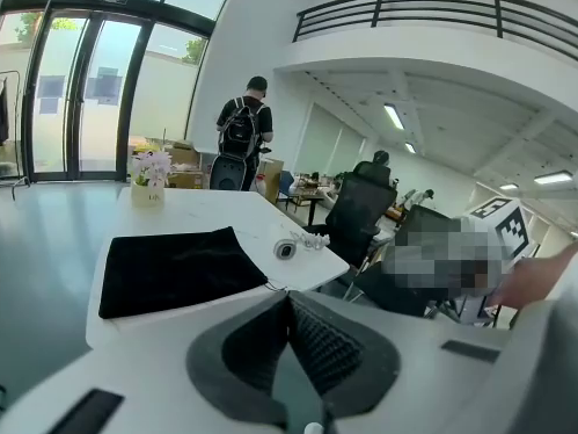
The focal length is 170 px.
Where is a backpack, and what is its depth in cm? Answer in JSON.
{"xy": [240, 132], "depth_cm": 147.4}
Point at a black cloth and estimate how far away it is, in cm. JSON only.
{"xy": [161, 273], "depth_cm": 32.2}
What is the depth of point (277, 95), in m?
3.05
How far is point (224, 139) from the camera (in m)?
1.48
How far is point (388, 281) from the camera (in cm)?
106.0
